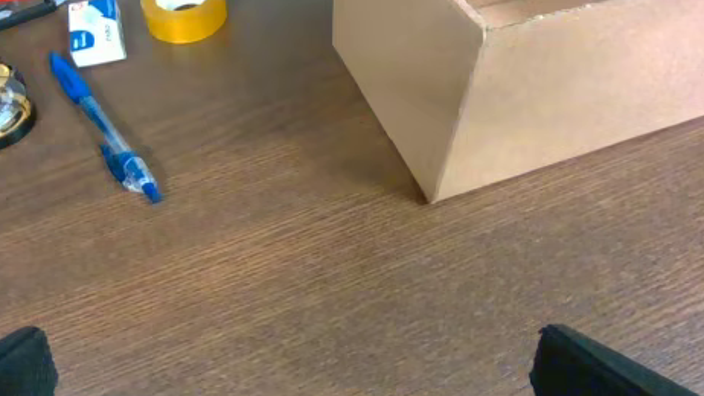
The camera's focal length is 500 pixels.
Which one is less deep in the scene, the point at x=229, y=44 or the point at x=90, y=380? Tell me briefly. The point at x=90, y=380, I think.
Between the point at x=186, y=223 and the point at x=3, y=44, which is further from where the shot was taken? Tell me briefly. My answer is the point at x=3, y=44.
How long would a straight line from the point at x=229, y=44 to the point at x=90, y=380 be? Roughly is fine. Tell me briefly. It comes to 21 cm.
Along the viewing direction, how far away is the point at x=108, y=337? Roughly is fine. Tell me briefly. It's roughly 20 cm from the lens.
